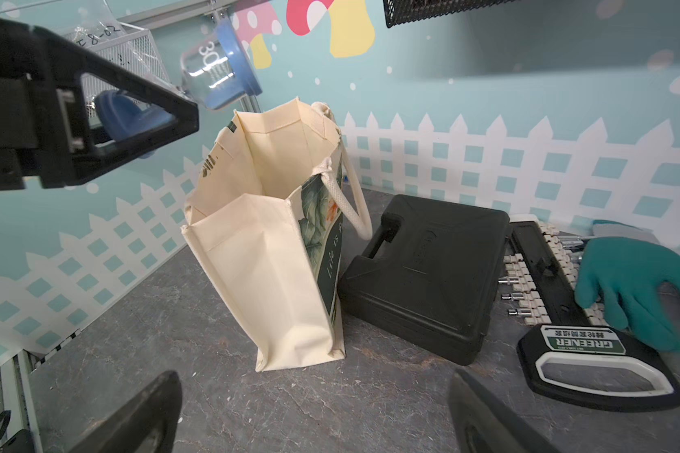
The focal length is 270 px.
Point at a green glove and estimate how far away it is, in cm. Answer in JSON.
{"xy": [637, 279], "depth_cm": 34.6}
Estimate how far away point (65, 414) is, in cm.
43.2
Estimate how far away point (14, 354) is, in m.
0.55
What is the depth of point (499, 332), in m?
0.36
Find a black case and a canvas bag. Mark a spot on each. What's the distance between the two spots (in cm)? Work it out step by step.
Black case: pixel (426, 275), depth ≈ 37.7 cm
Canvas bag: pixel (265, 271), depth ≈ 31.2 cm
Offset across the image ≈ 21.0 cm
Depth offset = 37.7 - 31.2 = 6.5 cm
Distance = sqrt(offset across the image^2 + depth offset^2) = sqrt(21.0^2 + 6.5^2) = 22.0 cm
